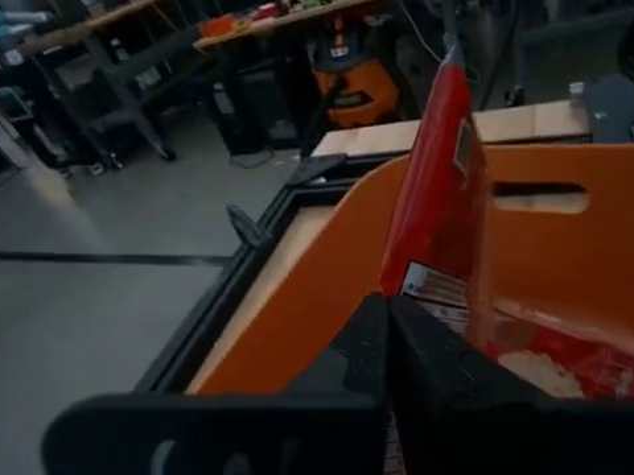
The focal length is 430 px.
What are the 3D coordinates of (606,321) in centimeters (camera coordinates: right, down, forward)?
(17.1, 5.0, 23.7)

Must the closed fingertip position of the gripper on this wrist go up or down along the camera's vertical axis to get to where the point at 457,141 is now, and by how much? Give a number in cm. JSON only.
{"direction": "up", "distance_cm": 4.9}

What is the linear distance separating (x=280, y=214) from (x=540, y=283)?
0.902ft

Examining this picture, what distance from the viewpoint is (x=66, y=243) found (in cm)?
270.9

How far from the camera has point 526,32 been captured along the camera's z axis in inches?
107.51

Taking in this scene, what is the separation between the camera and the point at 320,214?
460mm

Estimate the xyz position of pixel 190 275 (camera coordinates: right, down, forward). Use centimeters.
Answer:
(-56.9, 17.2, 200.1)

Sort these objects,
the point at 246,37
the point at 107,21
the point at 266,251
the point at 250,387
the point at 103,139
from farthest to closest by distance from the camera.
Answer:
1. the point at 103,139
2. the point at 107,21
3. the point at 246,37
4. the point at 266,251
5. the point at 250,387

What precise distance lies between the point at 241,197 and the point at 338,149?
1943 millimetres

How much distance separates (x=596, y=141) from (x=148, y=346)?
1.698m

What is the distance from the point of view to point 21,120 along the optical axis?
335.8 centimetres

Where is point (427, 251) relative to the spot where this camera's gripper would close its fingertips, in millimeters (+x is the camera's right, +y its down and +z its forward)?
(10, -16, 5)

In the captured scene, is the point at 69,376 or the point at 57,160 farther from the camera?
the point at 57,160

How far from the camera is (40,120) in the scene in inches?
131.38

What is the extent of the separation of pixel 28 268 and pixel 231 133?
143.7 cm

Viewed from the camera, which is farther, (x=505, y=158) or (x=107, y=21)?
(x=107, y=21)

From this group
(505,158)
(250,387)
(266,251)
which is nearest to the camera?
(250,387)

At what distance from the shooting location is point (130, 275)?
2177mm

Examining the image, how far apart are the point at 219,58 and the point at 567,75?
6.860 ft

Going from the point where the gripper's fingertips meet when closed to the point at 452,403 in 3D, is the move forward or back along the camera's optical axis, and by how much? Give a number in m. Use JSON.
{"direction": "back", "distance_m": 0.051}

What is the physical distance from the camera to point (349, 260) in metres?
0.242

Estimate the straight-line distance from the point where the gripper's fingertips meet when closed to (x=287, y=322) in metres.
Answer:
0.111

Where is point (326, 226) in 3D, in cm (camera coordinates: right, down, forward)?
(0.6, -0.6, 23.1)

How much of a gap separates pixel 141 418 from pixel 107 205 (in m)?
3.255

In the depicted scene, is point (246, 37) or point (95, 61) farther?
point (95, 61)

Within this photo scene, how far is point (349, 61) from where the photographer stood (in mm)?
2338

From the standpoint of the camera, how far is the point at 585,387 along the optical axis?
0.212 m
